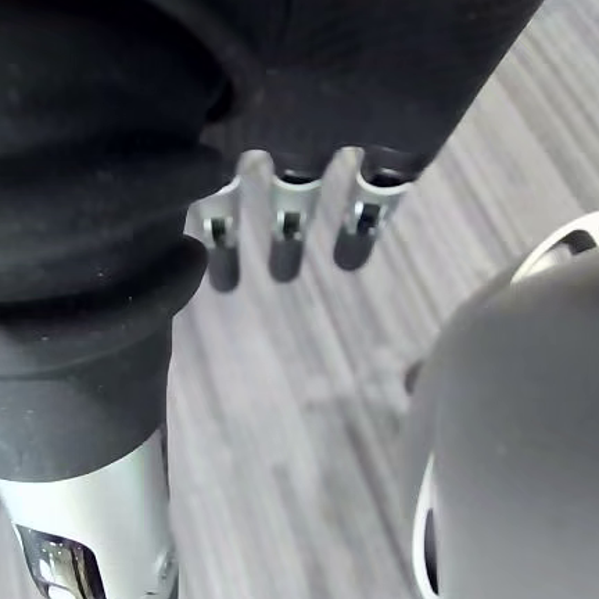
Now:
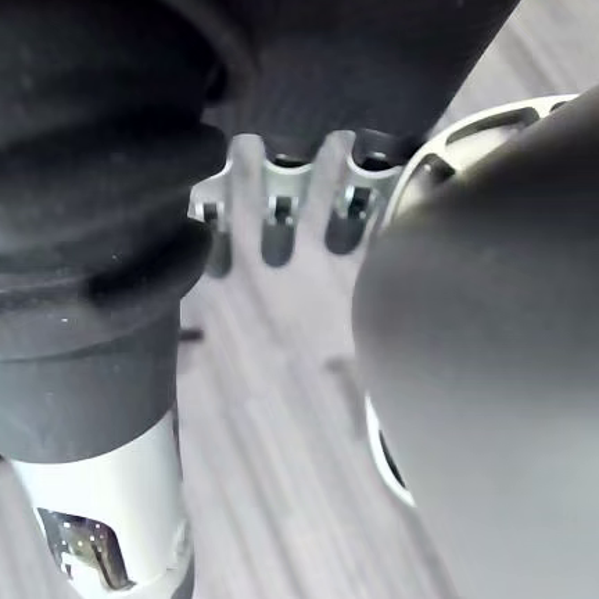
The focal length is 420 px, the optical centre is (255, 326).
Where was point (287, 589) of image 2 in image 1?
out of view
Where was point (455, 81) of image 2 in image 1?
on the gripper
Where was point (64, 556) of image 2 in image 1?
on the gripper
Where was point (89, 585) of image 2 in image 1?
on the gripper
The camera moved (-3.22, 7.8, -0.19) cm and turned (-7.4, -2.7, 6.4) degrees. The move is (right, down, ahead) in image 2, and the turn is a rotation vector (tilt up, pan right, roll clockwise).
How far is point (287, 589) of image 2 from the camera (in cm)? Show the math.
In image 1: out of view, so can't triangulate
Estimated depth ≈ 70.4 cm
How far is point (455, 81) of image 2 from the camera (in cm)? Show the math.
In image 1: it moves with the camera, so can't triangulate
Estimated depth ≈ 7.9 cm
